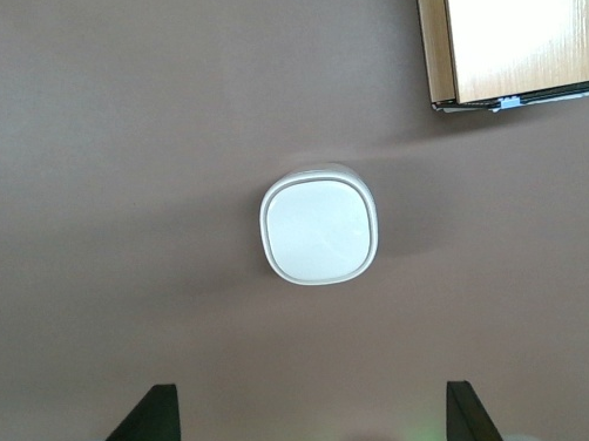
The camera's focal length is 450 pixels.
[request] Sideways and up-down adjustment to point the claw at the box near (540, 21)? [mm] No need to be exact. Spell it out.
[reply] one hundred ninety-nine millimetres right / two hundred twelve millimetres up
[request] Going 200 millimetres along the direction the fingers point: short of the box near (540, 21) still? (Y/N)
[reply] Y
[request] In gripper-forward terms, how far away is the lid near (320, 230) from the tips? [mm] No need to be exact. Spell it out.
[reply] three hundred sixty-one millimetres
